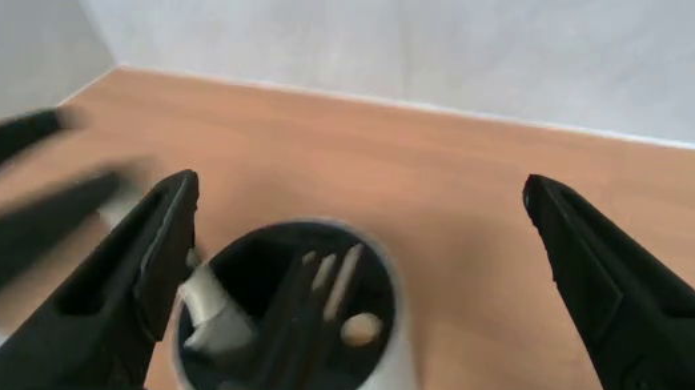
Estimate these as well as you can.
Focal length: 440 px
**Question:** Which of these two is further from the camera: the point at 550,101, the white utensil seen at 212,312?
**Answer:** the point at 550,101

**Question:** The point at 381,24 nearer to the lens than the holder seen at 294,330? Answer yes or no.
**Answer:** no

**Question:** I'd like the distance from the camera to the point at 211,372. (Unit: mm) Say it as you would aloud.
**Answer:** two hundred sixty-two millimetres

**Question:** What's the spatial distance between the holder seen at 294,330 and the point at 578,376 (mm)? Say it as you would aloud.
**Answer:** three hundred two millimetres

